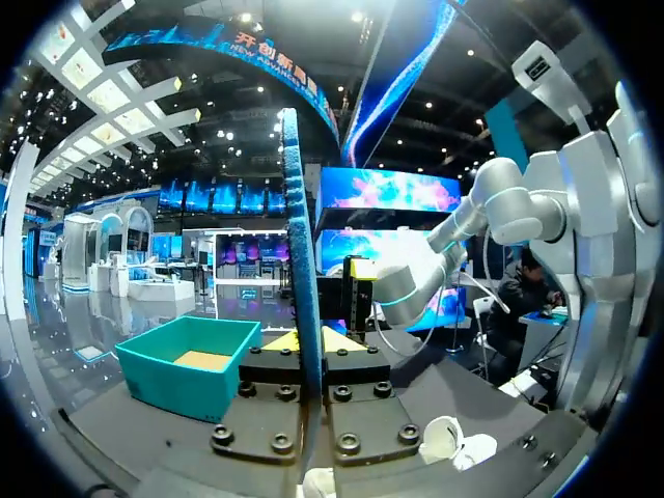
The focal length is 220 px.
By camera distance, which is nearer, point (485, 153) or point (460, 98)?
point (460, 98)

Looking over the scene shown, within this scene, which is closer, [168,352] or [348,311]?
[348,311]

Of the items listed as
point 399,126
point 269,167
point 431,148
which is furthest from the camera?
point 269,167

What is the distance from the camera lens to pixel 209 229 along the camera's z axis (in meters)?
6.289

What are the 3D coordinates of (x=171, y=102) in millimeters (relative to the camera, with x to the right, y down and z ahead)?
(-3687, -3510, 3393)

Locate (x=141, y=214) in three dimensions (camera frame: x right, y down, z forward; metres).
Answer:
(-4.763, -0.887, 4.165)

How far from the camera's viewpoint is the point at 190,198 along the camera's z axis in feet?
20.618

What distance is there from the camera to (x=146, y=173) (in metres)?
5.563

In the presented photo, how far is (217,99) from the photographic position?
3.791 metres

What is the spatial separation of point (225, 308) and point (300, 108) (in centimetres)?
497.4

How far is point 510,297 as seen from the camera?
1013 mm

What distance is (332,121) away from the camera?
15.995 ft

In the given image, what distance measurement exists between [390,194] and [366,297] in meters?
2.439

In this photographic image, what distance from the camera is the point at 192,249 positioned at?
6040mm

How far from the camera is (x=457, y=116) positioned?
4160 mm

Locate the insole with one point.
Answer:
(304, 280)

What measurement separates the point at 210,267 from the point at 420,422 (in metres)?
6.839

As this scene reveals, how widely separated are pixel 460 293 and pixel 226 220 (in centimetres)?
658.4
